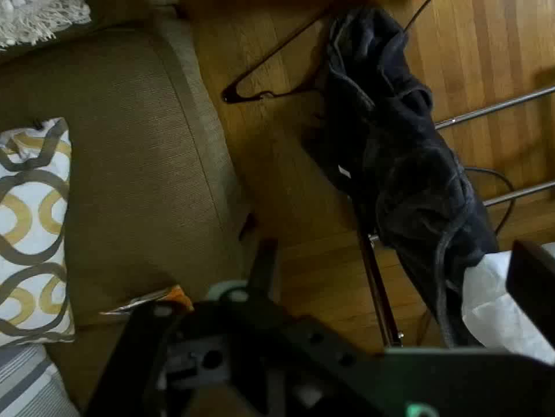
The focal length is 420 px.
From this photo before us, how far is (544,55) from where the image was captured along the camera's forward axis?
1074 mm

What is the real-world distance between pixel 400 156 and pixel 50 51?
2.027 feet

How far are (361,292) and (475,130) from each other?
611mm

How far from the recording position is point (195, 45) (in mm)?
1143

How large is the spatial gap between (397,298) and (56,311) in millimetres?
972

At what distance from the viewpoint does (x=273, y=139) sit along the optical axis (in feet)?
3.985

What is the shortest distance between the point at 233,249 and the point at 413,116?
18.21 inches

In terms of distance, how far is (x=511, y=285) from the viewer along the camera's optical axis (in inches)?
6.02

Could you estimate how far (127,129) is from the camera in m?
0.768

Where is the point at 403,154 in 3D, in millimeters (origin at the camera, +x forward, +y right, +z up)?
(669, 203, 87)

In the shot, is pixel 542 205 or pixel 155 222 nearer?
pixel 155 222

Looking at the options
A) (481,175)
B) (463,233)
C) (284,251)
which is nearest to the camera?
(463,233)

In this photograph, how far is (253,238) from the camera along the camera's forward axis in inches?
48.57

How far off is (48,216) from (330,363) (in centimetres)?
78.2

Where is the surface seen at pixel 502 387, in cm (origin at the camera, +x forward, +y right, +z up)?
(8.3, 4.6, -3.7)

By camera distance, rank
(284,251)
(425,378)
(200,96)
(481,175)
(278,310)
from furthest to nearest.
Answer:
(284,251) > (481,175) > (200,96) > (278,310) > (425,378)

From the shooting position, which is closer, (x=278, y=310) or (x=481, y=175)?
(x=278, y=310)

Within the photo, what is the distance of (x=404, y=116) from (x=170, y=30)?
0.529m

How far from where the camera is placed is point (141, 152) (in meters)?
0.778

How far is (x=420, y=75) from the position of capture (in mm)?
1119

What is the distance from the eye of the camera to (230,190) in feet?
3.437

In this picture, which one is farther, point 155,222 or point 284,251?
point 284,251

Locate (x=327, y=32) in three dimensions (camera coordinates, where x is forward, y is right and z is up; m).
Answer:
(1.107, 0.132, 0.461)
